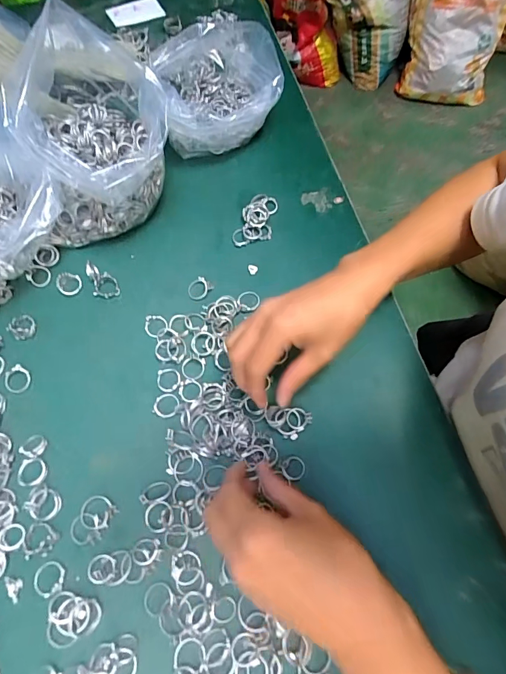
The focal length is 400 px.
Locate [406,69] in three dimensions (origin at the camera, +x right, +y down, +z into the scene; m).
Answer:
(0.616, -1.079, 1.497)

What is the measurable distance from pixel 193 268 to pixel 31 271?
0.16 meters

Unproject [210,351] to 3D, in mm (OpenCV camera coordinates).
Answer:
(-38, 12, 364)

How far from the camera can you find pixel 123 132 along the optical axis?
395mm

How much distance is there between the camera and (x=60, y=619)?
0.953 ft

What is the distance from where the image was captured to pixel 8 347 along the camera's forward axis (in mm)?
373

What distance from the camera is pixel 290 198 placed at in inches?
16.98

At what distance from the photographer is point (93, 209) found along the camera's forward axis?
15.15 inches

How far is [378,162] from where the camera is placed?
1389mm

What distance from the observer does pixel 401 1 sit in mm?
1396

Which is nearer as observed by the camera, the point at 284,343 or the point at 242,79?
the point at 284,343

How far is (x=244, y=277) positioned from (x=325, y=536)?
0.801 feet

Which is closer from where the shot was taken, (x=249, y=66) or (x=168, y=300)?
(x=168, y=300)

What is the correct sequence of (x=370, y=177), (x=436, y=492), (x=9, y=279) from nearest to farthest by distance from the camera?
(x=436, y=492) < (x=9, y=279) < (x=370, y=177)

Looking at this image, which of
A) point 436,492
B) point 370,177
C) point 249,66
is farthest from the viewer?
point 370,177

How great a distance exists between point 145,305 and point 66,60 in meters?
0.31

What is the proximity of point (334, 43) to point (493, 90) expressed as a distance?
707mm

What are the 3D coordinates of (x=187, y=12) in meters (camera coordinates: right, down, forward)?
(-0.096, -0.477, 0.555)

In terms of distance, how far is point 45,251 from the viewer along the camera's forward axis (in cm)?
40.9

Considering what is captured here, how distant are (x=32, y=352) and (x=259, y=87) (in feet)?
1.22

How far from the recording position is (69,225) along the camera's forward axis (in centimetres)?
39.7

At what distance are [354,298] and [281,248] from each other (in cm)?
14.0

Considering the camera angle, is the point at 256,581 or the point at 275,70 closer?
the point at 256,581
